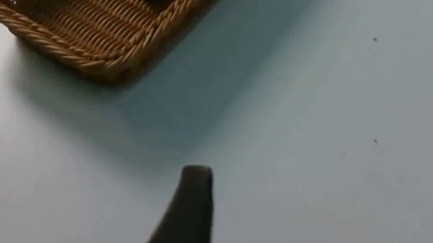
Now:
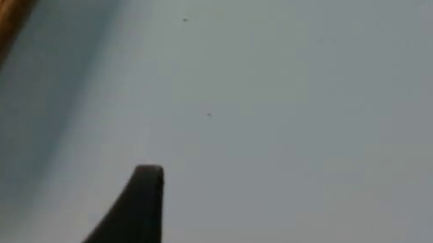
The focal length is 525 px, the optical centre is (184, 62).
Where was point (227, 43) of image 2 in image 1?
[412, 72]
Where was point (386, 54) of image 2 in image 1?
out of view
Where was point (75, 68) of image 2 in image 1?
[254, 50]
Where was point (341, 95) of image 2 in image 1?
out of view
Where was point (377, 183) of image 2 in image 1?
out of view
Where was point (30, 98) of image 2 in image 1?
[207, 65]
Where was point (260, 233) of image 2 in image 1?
out of view
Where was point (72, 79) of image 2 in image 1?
[248, 59]
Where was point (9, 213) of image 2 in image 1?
[165, 156]
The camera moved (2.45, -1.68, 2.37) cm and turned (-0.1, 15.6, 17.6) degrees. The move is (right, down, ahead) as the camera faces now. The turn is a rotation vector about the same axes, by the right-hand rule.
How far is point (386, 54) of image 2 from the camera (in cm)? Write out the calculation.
Match in image 1: out of view, so can't triangulate
Estimated depth ≈ 51.0 cm
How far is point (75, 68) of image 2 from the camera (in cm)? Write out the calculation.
Match in image 1: (254, 50)
Lens distortion: small
Without the rotation = (254, 50) rotated by (0.1, -15.6, -17.6) degrees = (105, 50)
Disparity in x = 105 - 75 = 30 px
Pixels from centre = 105 - 184 = -79 px
Depth = (focal length × move right - pixels from centre × move ahead) / disparity = (525 × 2.45 - (-79) × 2.37) / 30 = (1286.25 - (-187.23)) / 30 = 1473.48 / 30 = 49.1 cm
